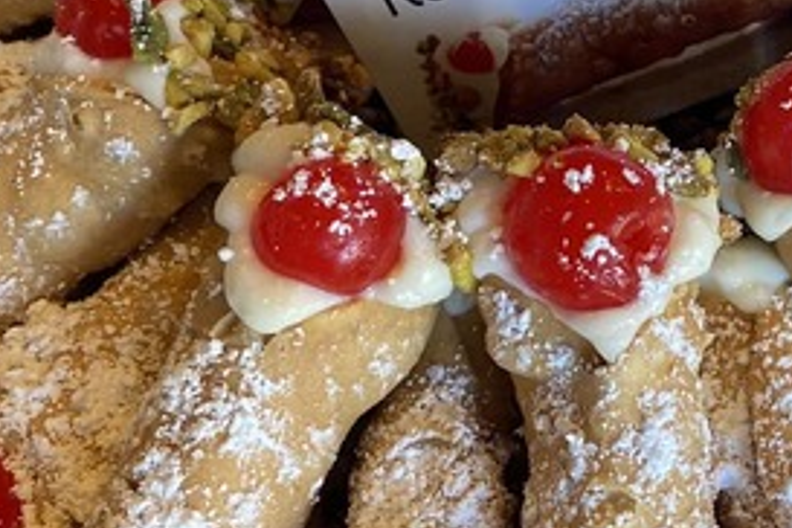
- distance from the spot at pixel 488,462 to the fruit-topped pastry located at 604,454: 26 millimeters
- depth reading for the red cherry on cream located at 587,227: 341 millimeters
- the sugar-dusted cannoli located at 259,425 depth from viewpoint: 349 millimeters
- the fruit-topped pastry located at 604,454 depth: 350 millimeters
